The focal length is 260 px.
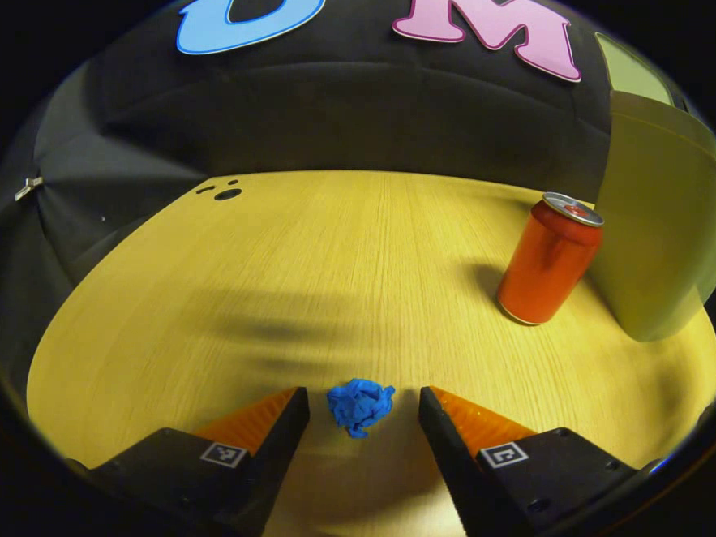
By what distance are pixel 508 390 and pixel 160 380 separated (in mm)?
253

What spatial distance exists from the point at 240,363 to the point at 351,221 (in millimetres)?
232

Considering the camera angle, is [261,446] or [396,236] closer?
[261,446]

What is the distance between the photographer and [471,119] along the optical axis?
0.359m

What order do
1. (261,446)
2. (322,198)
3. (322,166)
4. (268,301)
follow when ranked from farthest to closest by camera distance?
(322,166), (322,198), (268,301), (261,446)

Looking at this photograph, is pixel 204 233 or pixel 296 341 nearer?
pixel 296 341

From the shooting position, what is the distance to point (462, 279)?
0.767 feet

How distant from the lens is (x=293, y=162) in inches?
18.66

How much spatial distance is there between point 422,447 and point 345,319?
0.120 metres

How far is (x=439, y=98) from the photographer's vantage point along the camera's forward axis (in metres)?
0.336

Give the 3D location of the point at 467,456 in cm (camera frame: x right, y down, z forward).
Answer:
(3.9, 7.6, 6.3)

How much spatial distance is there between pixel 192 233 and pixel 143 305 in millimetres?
150

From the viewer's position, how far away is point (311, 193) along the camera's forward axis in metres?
0.400

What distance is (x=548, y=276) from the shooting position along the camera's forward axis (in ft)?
0.493

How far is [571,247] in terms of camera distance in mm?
129

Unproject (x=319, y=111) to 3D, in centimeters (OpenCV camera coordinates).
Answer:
(-7.0, -31.1, 37.3)

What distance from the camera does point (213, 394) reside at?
0.136 metres

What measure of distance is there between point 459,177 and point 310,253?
384 mm

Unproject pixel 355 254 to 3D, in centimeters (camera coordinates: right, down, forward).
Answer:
(-0.3, -1.7, 26.6)

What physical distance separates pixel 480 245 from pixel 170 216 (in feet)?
1.589

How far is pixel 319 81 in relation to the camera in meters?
0.321

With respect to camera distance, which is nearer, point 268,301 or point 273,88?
point 268,301

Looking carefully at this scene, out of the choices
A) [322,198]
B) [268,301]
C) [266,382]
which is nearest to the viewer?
[266,382]
